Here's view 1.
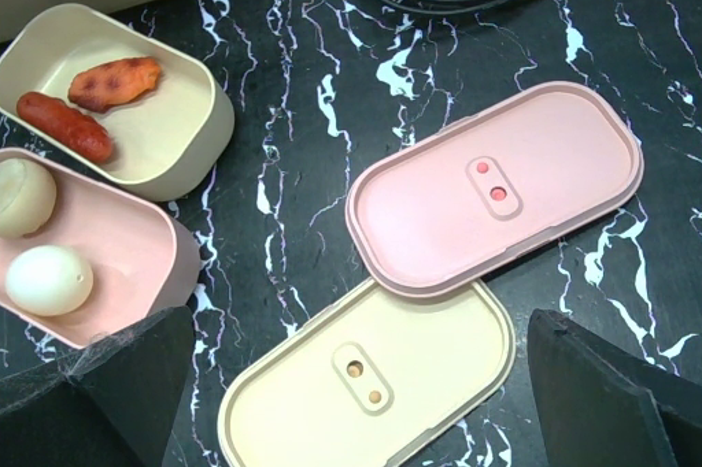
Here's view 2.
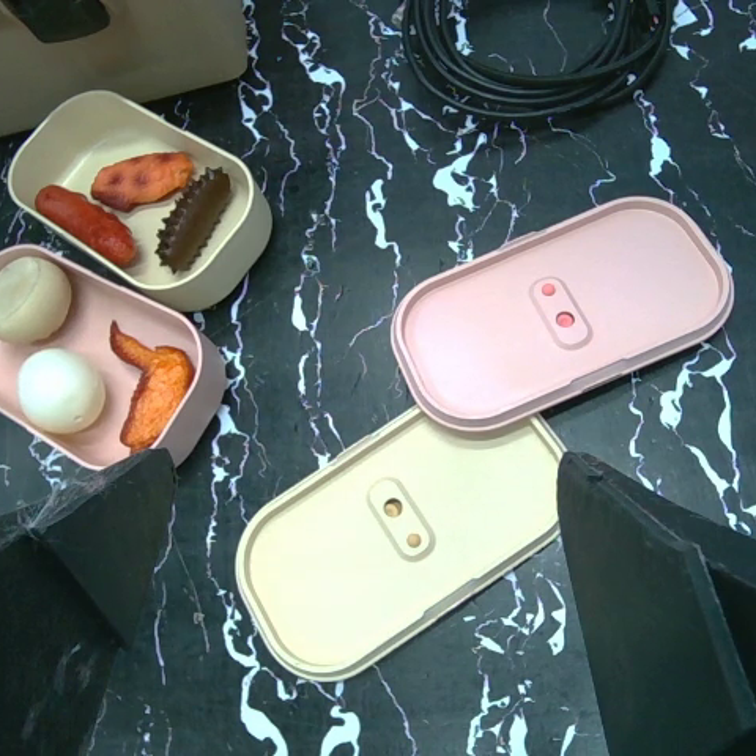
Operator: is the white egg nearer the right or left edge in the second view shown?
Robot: Left.
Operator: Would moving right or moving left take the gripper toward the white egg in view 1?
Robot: Left.
